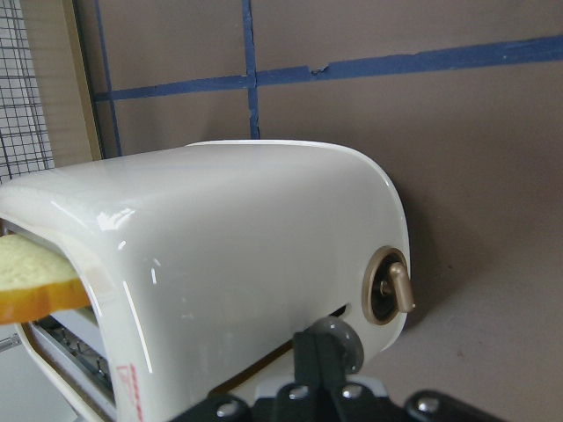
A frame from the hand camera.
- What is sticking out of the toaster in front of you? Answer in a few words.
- A slice of bread
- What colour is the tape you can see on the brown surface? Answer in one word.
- Blue
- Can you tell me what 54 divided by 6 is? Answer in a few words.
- It is 9.
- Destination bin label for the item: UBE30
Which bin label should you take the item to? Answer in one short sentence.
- The item should go to bin UBE30.
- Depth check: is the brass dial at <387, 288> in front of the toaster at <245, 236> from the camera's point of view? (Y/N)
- N
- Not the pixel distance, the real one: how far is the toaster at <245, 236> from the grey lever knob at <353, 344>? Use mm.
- The toaster at <245, 236> and the grey lever knob at <353, 344> are 60 millimeters apart.
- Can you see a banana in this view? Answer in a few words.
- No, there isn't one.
